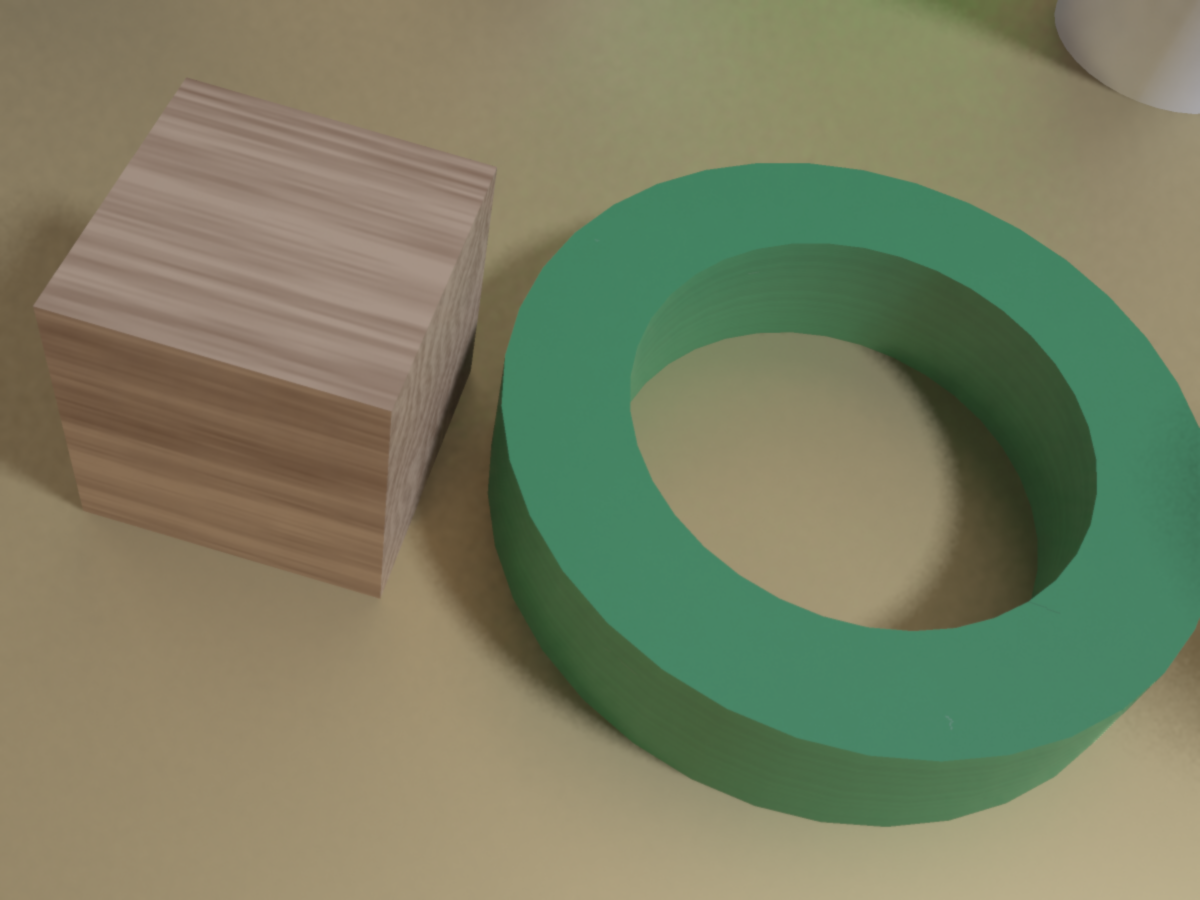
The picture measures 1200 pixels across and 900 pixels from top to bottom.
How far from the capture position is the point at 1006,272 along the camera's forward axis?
0.833 ft

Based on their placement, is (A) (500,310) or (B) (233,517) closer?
(B) (233,517)

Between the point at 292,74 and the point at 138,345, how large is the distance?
12.0 centimetres

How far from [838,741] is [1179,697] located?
7.5 centimetres

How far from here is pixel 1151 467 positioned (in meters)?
0.23

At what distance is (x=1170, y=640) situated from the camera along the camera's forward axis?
21.4 centimetres

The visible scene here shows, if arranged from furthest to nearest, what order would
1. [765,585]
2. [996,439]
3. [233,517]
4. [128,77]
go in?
[128,77]
[996,439]
[765,585]
[233,517]

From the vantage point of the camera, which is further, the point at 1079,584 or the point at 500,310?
the point at 500,310

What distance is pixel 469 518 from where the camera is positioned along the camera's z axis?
236 millimetres

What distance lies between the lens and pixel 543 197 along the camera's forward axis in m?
0.28

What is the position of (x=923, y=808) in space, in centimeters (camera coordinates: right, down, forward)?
(4.7, 5.2, 21.1)

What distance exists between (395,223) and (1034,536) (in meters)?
0.12

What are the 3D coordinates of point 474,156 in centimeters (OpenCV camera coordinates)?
(-2.5, -5.8, 28.5)

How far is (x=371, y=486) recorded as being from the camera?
0.20 meters

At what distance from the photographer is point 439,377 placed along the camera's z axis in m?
0.22

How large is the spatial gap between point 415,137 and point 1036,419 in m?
0.13

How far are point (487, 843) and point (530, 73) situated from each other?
0.544 ft

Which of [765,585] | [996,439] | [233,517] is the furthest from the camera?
[996,439]

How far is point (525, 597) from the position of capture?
22.3cm

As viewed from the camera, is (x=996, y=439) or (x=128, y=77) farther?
(x=128, y=77)

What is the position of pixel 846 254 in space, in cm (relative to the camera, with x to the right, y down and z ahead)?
(4.3, -3.4, 25.4)

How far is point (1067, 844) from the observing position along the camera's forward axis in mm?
218

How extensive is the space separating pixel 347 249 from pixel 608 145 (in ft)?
0.34
